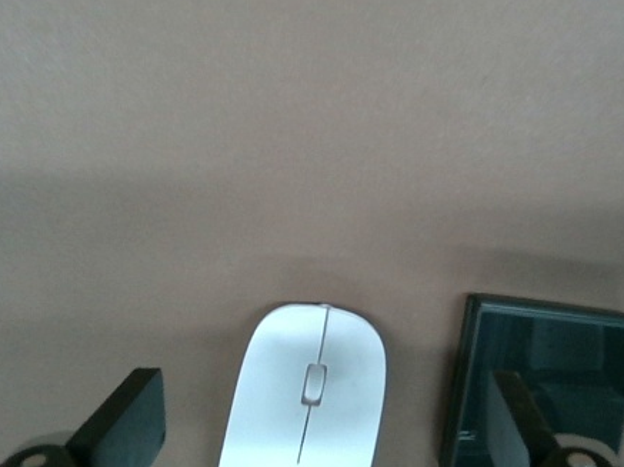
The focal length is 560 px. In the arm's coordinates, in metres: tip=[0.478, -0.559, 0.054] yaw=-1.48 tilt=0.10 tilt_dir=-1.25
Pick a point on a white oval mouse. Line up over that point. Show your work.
White oval mouse: at (306, 424)
Spot straight below the gripper: (323, 363)
Gap right in the picture ≈ -0.007 m
Gap up in the picture ≈ -0.021 m
Picture right, in the arm's axes = (cos(yaw), sin(yaw)) = (cos(-1.48), sin(-1.48)) = (0.091, -0.996)
Picture up, in the arm's axes = (-sin(yaw), cos(yaw)) = (0.996, 0.091)
Move = gap right × picture right + gap up × picture up = -0.007 × (0.091, -0.996) + (-0.021) × (0.996, 0.091) = (-0.022, 0.005) m
Goal = tip + move = (0.478, -0.559) + (-0.022, 0.005) = (0.456, -0.554) m
Length of the move = √((-0.022)² + 0.005²) = 0.023 m
Lined up to begin with (within 0.02 m)? 0.023 ≥ 0.02, so no
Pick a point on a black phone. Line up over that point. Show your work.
Black phone: at (550, 370)
Spot straight below the gripper: (323, 363)
Gap right in the picture ≈ 0.087 m
Gap up in the picture ≈ -0.008 m
Picture right, in the arm's axes = (cos(yaw), sin(yaw)) = (cos(-1.48), sin(-1.48)) = (0.091, -0.996)
Picture up, in the arm's axes = (-sin(yaw), cos(yaw)) = (0.996, 0.091)
Move = gap right × picture right + gap up × picture up = 0.087 × (0.091, -0.996) + (-0.008) × (0.996, 0.091) = (0.000, -0.087) m
Goal = tip + move = (0.478, -0.559) + (0.000, -0.087) = (0.478, -0.646) m
Length of the move = √(0.000² + (-0.087)²) = 0.087 m
Lined up to begin with (within 0.02 m)? 0.087 ≥ 0.02, so no
